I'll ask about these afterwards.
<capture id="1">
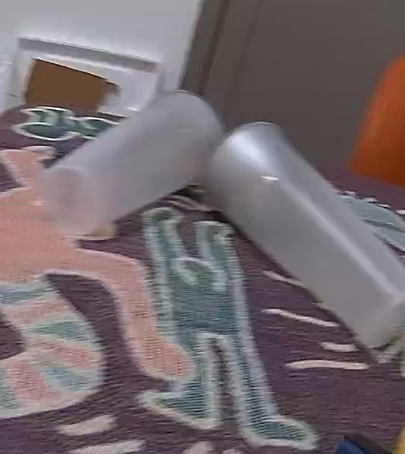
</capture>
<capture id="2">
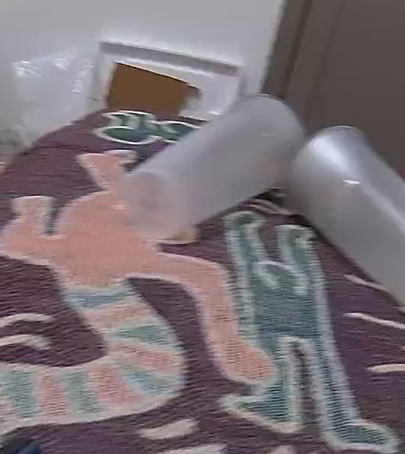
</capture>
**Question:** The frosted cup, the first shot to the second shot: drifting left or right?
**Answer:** right

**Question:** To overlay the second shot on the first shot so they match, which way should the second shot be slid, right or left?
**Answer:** left

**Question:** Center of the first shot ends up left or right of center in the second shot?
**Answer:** right

